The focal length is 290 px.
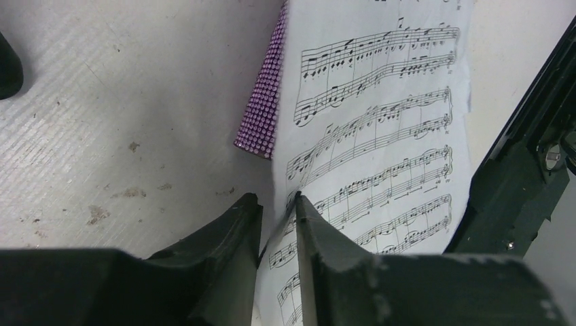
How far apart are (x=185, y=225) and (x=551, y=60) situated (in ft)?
1.221

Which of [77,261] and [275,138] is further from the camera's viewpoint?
[275,138]

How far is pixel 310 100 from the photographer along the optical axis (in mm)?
123

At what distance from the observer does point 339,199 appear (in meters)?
0.182

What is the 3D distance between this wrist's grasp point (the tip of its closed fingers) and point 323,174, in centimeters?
3.4

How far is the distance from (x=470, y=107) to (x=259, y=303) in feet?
0.717

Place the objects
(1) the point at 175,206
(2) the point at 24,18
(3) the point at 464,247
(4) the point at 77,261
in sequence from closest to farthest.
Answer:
(4) the point at 77,261 < (2) the point at 24,18 < (1) the point at 175,206 < (3) the point at 464,247

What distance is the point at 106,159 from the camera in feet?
0.397

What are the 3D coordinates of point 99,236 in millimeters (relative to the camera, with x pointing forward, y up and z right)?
(125, -30, -80)

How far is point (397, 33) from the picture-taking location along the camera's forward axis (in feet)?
0.551

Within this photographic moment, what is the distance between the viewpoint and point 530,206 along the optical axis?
0.322 m

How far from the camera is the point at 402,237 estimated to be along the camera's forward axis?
0.223m

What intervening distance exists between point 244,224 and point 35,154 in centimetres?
8.4

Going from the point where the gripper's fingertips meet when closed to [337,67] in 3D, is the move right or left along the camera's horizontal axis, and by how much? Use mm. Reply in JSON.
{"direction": "right", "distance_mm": 28}

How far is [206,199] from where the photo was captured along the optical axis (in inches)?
5.72

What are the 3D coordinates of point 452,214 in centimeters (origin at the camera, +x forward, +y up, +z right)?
(25.0, -4.1, 14.2)

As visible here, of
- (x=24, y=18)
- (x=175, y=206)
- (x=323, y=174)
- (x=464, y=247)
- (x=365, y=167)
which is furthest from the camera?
(x=464, y=247)

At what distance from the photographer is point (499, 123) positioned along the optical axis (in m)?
0.265

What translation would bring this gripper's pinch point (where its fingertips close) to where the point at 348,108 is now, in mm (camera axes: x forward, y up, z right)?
(1, 47, 37)

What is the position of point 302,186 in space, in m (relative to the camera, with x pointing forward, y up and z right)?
(0.151, -0.010, 0.008)

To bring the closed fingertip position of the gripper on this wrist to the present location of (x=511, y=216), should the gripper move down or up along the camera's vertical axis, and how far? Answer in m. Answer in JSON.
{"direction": "down", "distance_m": 0.035}

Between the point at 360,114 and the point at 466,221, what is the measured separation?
188mm

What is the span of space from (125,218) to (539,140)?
378mm

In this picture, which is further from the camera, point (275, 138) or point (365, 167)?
point (365, 167)

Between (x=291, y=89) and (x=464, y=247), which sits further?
(x=464, y=247)

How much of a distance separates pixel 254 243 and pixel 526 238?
35.6 cm

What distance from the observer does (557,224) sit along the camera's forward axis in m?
0.369
